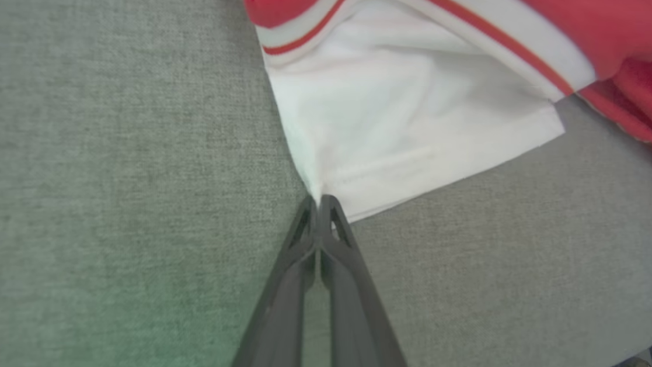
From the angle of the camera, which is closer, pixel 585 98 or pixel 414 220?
pixel 414 220

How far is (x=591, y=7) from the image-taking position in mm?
96

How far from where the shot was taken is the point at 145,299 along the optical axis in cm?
8.4

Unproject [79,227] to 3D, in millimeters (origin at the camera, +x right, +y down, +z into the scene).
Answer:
(-76, 13, 82)

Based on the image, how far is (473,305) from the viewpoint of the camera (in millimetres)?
119

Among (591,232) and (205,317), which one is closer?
(205,317)

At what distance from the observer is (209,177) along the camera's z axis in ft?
0.32

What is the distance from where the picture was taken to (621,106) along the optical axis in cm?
15.3

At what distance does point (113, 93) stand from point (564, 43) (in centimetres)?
15.8

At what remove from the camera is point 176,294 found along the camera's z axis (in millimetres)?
87

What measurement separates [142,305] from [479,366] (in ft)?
0.43

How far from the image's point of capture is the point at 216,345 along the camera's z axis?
8.8cm

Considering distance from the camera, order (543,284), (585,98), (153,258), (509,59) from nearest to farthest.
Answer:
(153,258) → (509,59) → (543,284) → (585,98)

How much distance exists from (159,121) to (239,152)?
0.093 feet

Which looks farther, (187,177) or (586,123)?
(586,123)

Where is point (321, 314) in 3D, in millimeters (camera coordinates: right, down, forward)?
(-1, 47, 99)

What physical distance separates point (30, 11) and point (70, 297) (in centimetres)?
9.7

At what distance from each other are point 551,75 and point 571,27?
1.7 cm

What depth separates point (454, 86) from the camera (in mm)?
125

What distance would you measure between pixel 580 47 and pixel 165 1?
0.15m

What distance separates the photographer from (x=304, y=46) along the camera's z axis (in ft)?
0.35

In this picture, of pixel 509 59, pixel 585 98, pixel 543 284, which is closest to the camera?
pixel 509 59

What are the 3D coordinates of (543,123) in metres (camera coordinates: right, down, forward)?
(0.112, -0.031, 0.149)
